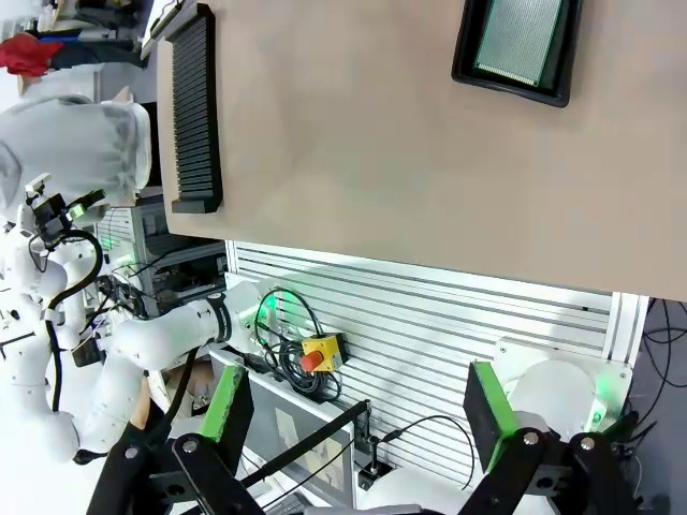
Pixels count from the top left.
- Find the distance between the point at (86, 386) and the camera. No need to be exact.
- 3.44 metres
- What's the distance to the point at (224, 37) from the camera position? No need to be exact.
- 0.69 metres
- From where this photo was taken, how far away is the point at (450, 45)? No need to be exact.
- 0.41 metres
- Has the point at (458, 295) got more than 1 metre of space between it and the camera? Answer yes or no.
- no
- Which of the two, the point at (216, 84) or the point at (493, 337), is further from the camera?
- the point at (216, 84)
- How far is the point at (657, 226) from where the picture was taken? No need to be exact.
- 0.30 metres
